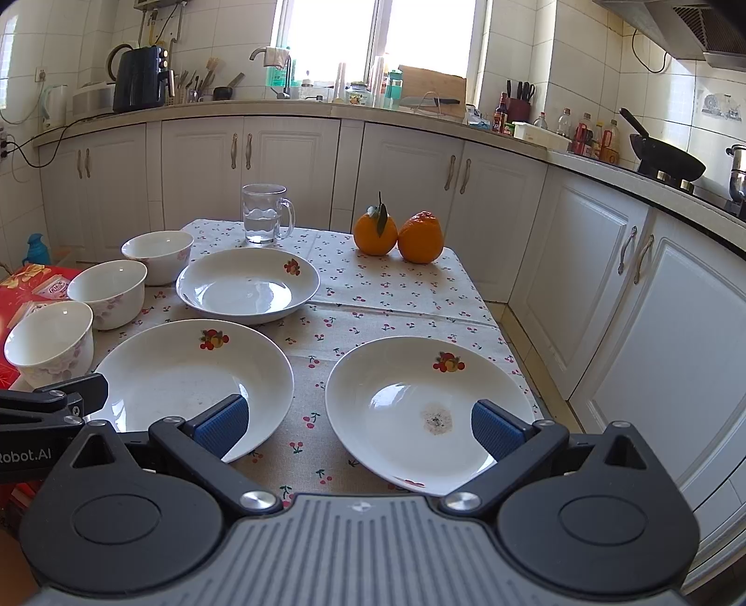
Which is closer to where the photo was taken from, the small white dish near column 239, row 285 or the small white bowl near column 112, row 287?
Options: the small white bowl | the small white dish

the small white bowl

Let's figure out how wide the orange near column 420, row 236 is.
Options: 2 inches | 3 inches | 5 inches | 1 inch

3 inches

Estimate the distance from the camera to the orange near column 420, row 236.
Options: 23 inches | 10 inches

23 inches

